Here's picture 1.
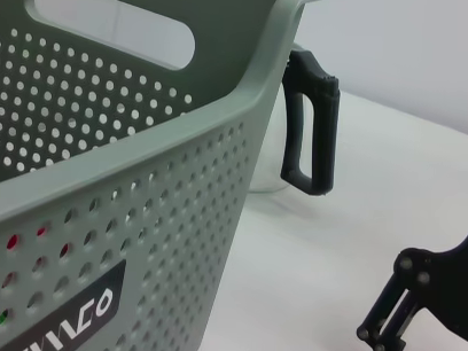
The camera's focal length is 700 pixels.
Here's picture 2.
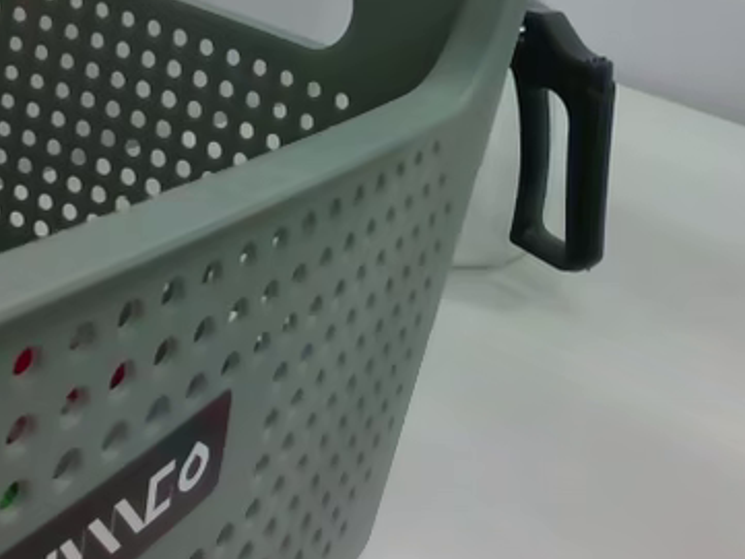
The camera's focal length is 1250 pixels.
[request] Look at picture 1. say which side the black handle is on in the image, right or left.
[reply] right
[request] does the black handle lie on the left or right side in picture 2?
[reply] right
